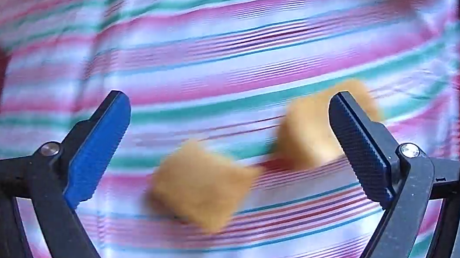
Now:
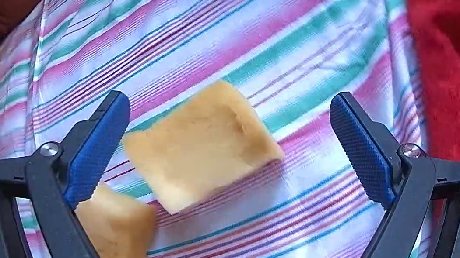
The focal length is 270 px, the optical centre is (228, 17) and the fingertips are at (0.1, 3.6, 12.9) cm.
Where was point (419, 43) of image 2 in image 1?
out of view
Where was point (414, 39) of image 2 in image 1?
out of view
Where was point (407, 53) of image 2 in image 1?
[455, 100]
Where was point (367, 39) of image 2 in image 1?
[435, 83]
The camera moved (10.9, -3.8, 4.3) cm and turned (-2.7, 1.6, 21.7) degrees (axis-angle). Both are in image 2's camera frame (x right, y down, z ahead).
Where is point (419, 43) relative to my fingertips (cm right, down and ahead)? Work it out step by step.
Same point in image 1: out of view, so can't triangulate
Estimated depth ≈ 13.8 cm
Right of the camera ≈ 12.0 cm
Down from the camera ≈ 1.6 cm
Offset = (right, down, depth) − fingertips = (12.0, 1.6, 13.8) − (0.1, 3.6, 12.9) = (11.9, -2.0, 0.9) cm
Would closing now pinch that exact spot? no
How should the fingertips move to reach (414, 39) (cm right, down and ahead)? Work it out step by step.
Same point in image 1: out of view, so can't triangulate
Estimated depth ≈ 14.6 cm
Right of the camera ≈ 12.1 cm
Down from the camera ≈ 1.5 cm
Offset = (right, down, depth) − fingertips = (12.1, 1.5, 14.6) − (0.1, 3.6, 12.9) = (12.0, -2.1, 1.7) cm
Would closing now pinch that exact spot? no
